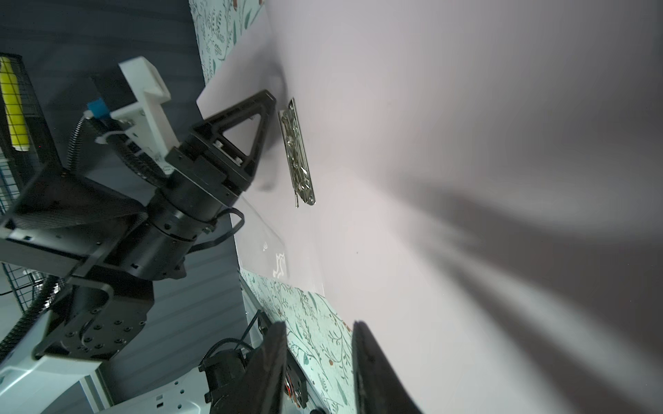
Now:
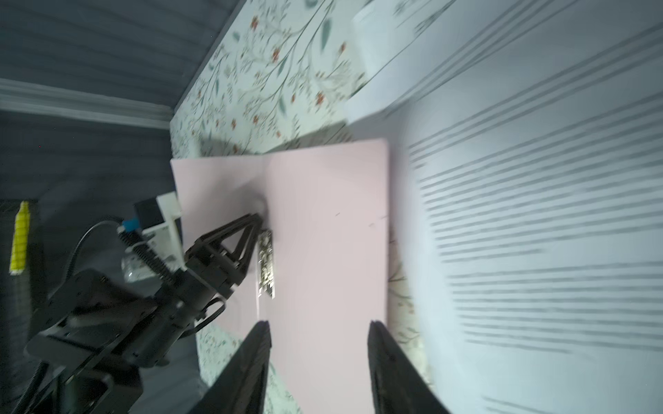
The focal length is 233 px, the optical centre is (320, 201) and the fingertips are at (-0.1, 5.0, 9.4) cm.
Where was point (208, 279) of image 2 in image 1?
[201, 181]
